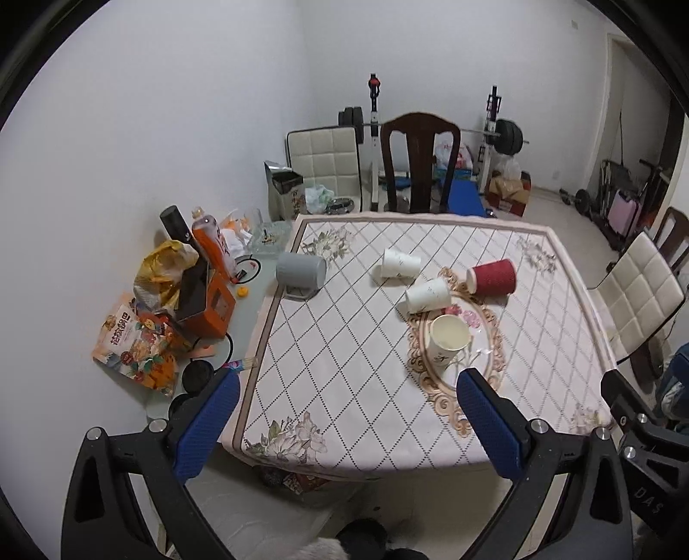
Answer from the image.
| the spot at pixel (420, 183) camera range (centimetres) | 129 |
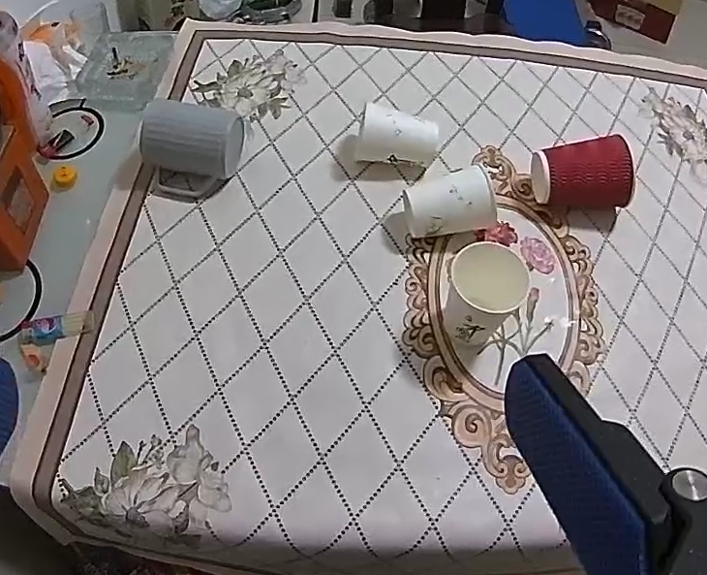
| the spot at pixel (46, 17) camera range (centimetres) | 72 |
